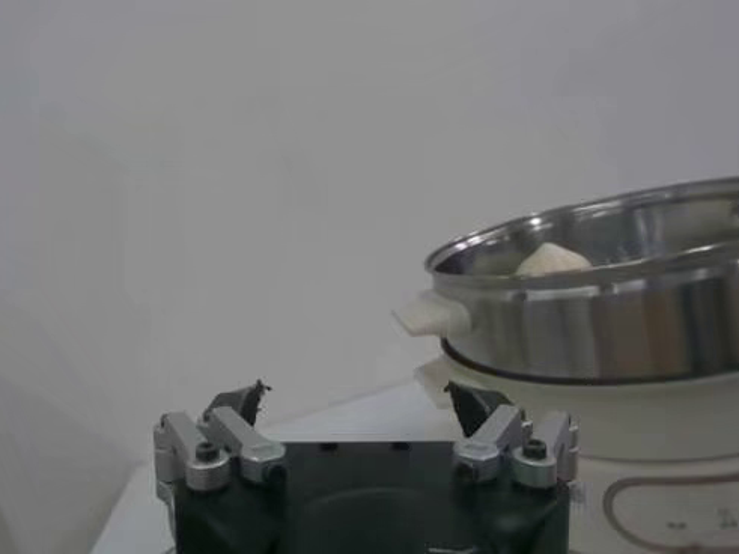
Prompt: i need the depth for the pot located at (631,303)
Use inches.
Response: about 11.2 in

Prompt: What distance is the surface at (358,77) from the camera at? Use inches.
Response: about 26.1 in

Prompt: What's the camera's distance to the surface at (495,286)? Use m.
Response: about 0.330 m

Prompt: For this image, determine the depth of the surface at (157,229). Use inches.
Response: about 24.3 in

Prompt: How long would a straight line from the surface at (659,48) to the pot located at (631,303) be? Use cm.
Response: about 69.1 cm

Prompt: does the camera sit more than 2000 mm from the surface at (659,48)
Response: no

